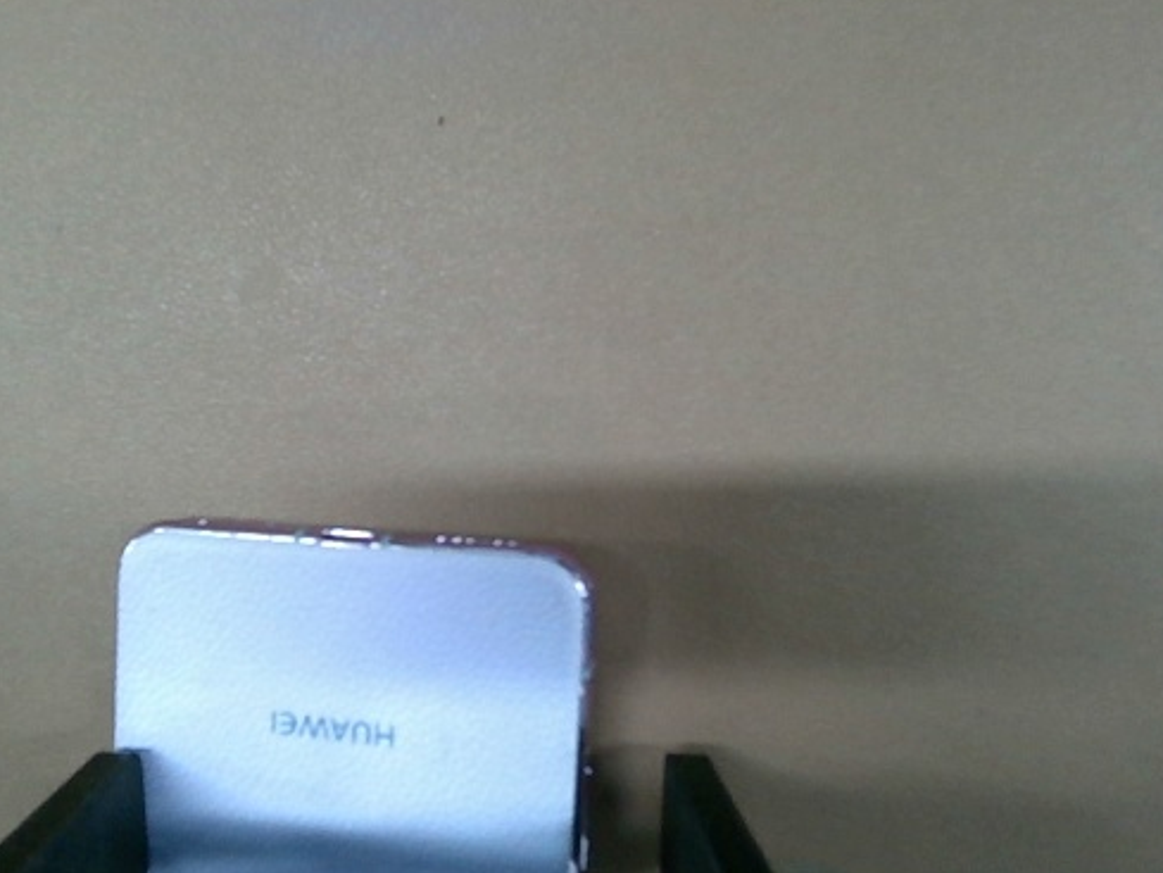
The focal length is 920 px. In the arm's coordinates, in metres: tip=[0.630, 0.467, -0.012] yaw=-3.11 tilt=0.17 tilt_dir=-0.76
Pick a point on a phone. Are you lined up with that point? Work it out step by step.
Phone: pixel (350, 726)
Spot straight below the gripper: (411, 778)
Offset right in the picture ≈ -0.005 m
Offset up in the picture ≈ 0.016 m
Picture right, in the arm's axes = (cos(yaw), sin(yaw)) = (cos(-3.11), sin(-3.11)) = (-1.000, -0.032)
Picture up, in the arm's axes = (-sin(yaw), cos(yaw)) = (0.032, -1.000)
Move = offset right × picture right + offset up × picture up = -0.005 × (-1.000, -0.032) + 0.016 × (0.032, -1.000) = (0.006, -0.016) m
Goal = tip + move = (0.630, 0.467) + (0.006, -0.016) = (0.636, 0.451) m
Distance to move = √(0.006² + (-0.016)²) = 0.017 m
Lined up (within 0.02 m)? 0.017 < 0.02, so yes
